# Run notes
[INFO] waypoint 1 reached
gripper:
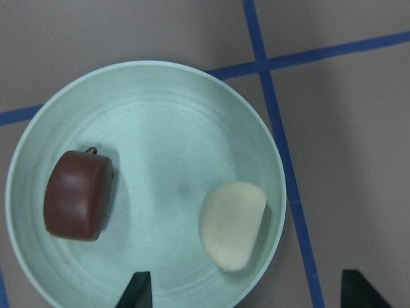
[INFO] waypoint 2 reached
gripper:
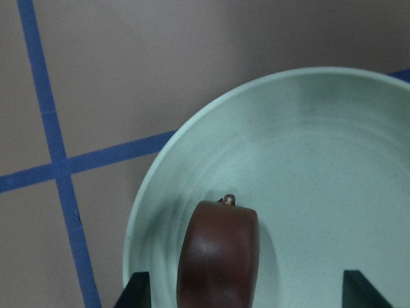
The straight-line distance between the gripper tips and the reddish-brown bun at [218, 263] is 0.026 m.
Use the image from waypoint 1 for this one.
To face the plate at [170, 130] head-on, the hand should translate 0.052 m to the left and 0.075 m up.
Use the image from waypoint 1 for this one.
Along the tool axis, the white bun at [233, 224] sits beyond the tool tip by 0.059 m.
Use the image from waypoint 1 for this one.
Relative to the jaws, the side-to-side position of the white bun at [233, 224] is 0.003 m to the left.
